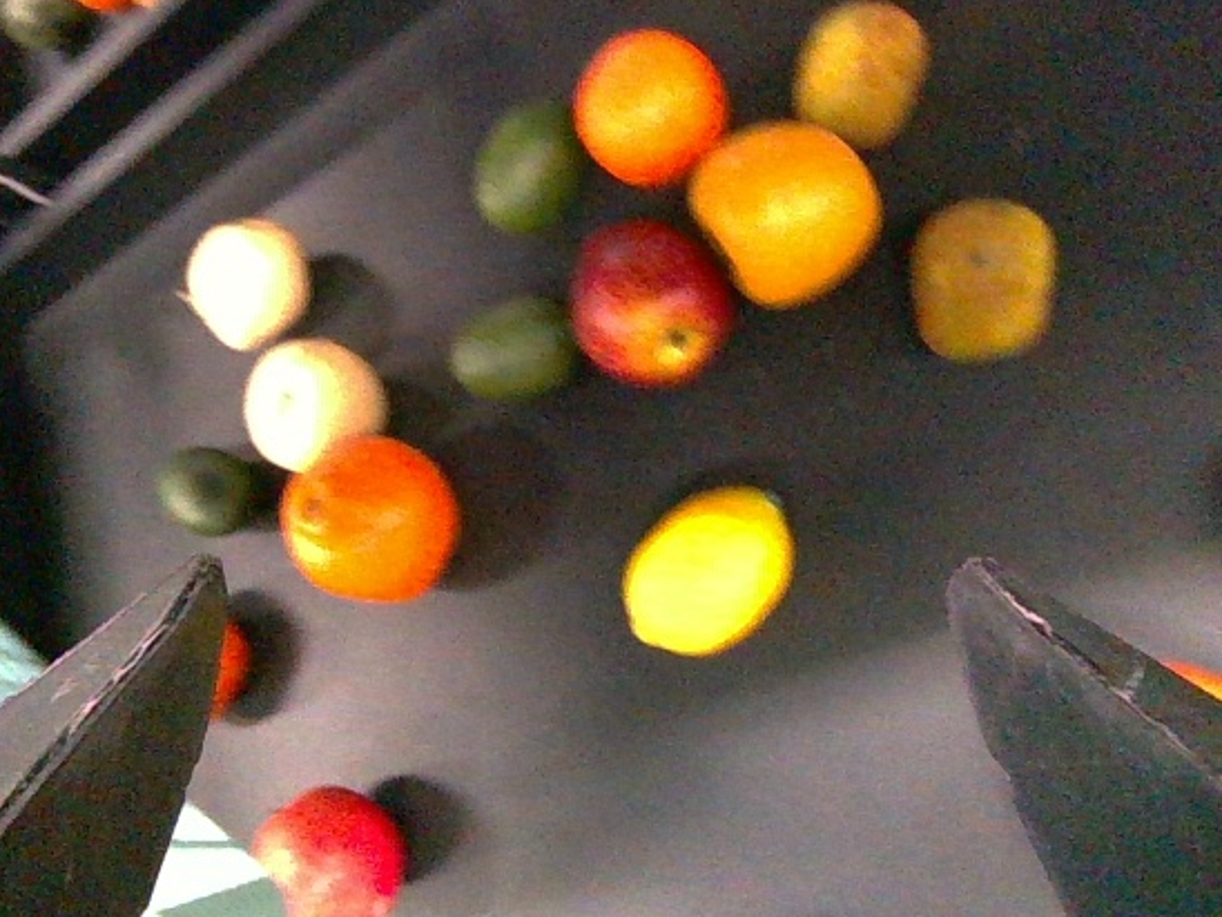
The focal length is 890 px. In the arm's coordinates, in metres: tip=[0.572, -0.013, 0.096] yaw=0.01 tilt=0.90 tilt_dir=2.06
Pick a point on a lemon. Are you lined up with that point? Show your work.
Lemon: pixel (710, 572)
Going straight down, the gripper lands at: (915, 612)
Error right in the image ~ -0.078 m
Error up in the image ~ 0.017 m
Image right, in the arm's axes = (cos(yaw), sin(yaw)) = (cos(0.01), sin(0.01)) = (1.000, 0.010)
Image up, in the arm's axes = (-sin(yaw), cos(yaw)) = (-0.010, 1.000)
Move = error right * image right + error up * image up = -0.078 * (1.000, 0.010) + 0.017 * (-0.010, 1.000) = (-0.078, 0.016) m
New position = tip + move = (0.572, -0.013) + (-0.078, 0.016) = (0.494, 0.003) m
Distance to move = sqrt((-0.078)**2 + 0.016**2) = 0.080 m
Lined up (within 0.02 m)? 0.080 >= 0.02, so no
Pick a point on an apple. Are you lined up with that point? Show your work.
Apple: pixel (650, 293)
Going straight down, the gripper lands at: (915, 612)
Error right in the image ~ -0.099 m
Error up in the image ~ 0.148 m
Image right, in the arm's axes = (cos(yaw), sin(yaw)) = (cos(0.01), sin(0.01)) = (1.000, 0.010)
Image up, in the arm's axes = (-sin(yaw), cos(yaw)) = (-0.010, 1.000)
Move = error right * image right + error up * image up = -0.099 * (1.000, 0.010) + 0.148 * (-0.010, 1.000) = (-0.100, 0.147) m
New position = tip + move = (0.572, -0.013) + (-0.100, 0.147) = (0.472, 0.134) m
Distance to move = sqrt((-0.100)**2 + 0.147**2) = 0.178 m
Lined up (within 0.02 m)? 0.178 >= 0.02, so no
